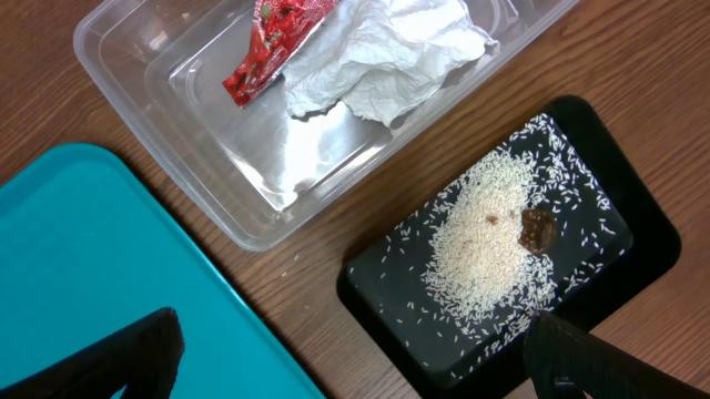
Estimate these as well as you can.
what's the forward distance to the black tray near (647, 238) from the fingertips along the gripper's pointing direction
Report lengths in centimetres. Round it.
23 cm.
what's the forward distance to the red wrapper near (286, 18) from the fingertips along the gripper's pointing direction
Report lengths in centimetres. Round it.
25 cm.
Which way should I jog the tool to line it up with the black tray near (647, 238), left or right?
Right.
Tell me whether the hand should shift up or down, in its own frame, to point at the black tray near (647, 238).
Down.
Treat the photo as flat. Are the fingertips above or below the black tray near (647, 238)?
Below.
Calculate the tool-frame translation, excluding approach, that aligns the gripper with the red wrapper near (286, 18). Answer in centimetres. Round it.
5 cm left, then 8 cm up.
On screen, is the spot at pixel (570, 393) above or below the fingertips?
Below.
